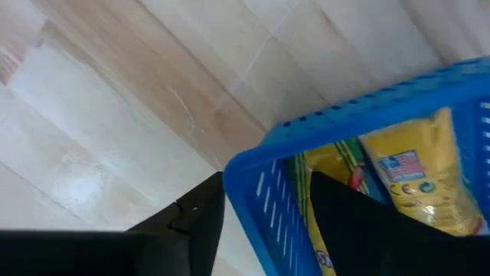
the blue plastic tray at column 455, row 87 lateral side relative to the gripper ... Right
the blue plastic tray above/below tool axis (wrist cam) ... 2 inches up
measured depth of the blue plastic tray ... 2 inches
